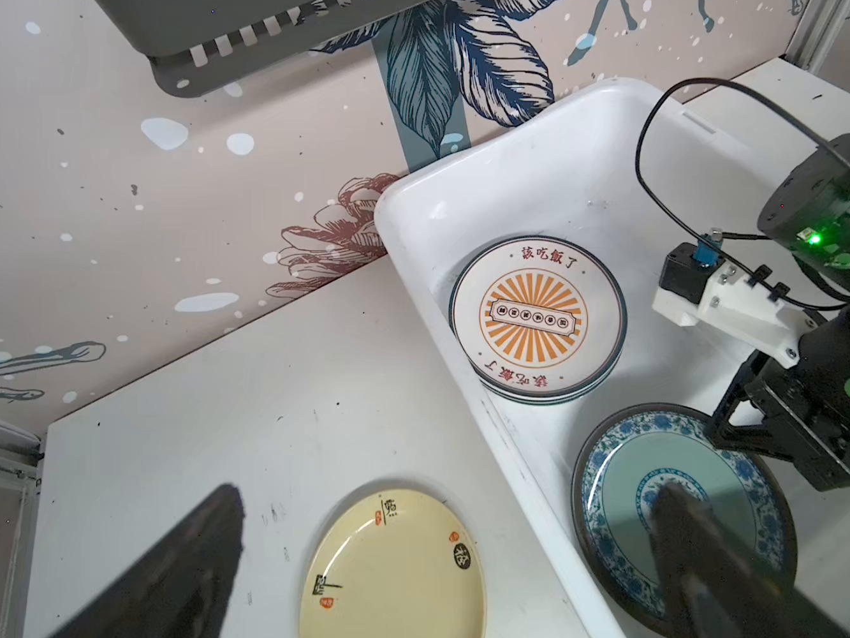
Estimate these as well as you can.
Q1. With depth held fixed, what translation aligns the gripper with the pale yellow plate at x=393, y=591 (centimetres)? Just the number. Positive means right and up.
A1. -3.9, -30.7

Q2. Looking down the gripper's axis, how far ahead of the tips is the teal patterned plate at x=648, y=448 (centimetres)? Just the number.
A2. 19.5

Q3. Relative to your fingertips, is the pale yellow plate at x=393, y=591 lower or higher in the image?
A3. lower

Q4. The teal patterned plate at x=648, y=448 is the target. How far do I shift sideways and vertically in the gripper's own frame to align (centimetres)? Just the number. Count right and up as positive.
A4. 17.7, -21.2

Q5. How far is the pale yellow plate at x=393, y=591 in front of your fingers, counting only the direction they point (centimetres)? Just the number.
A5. 14.3

